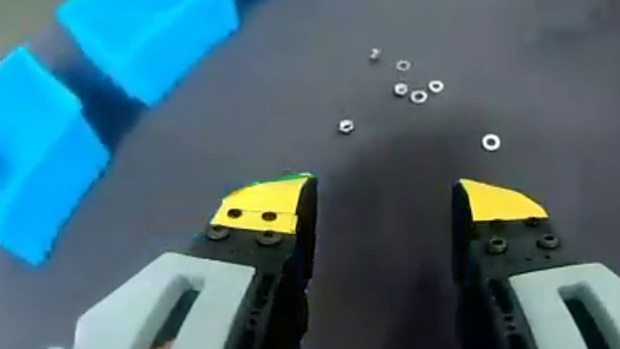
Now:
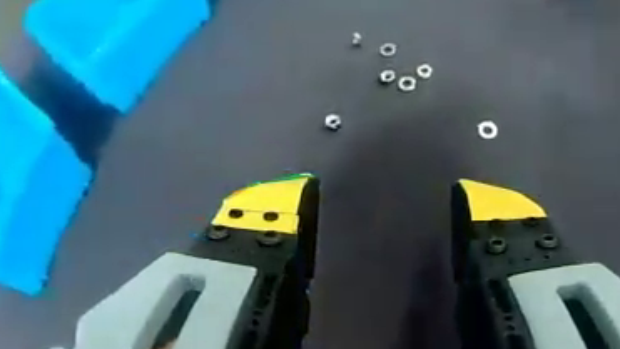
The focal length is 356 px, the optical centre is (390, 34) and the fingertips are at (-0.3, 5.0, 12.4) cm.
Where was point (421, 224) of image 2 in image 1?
[424, 228]
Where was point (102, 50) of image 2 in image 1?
[134, 48]
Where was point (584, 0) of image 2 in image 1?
[598, 31]
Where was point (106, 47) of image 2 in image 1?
[137, 45]
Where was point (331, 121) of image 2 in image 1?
[345, 125]
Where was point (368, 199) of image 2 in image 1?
[373, 203]
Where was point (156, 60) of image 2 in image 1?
[184, 62]
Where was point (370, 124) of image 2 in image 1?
[381, 132]
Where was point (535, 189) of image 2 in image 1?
[537, 192]
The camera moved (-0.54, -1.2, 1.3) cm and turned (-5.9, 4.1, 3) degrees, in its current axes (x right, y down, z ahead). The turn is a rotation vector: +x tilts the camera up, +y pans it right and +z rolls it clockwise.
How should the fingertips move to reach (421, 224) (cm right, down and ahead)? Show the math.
Match in image 1: (424, 228)
Lens distortion: large, but it has little effect on this depth
Corrected for the turn = (424, 228) rotated by (5.9, -4.1, -3) degrees = (406, 181)
Parallax in y = 181 − 224 = -43 px
Pixels from centre = 181 − 34 = 147 px
Depth = (focal length × move down − pixels from centre × move ahead) / parallax = (356 × (-1.2) − 147 × 1.3) / (-43) = (-427.2 − 191.1) / (-43) = -618.3 / (-43) = 14.4 cm
Right of the camera ≈ 1.4 cm
Down from the camera ≈ 8.6 cm
Offset = (right, down, depth) − fingertips = (1.4, 8.6, 14.4) − (-0.3, 5.0, 12.4) = (1.7, 3.6, 2.0) cm
Would closing now pinch that exact spot? no
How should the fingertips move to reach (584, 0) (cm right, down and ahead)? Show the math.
Match in image 1: (598, 31)
Lens distortion: too large to triangulate
Depth ≈ 25.1 cm
Right of the camera ≈ 15.3 cm
Down from the camera ≈ -2.6 cm
Offset = (right, down, depth) − fingertips = (15.3, -2.6, 25.1) − (-0.3, 5.0, 12.4) = (15.6, -7.6, 12.7) cm
Would closing now pinch that exact spot? no
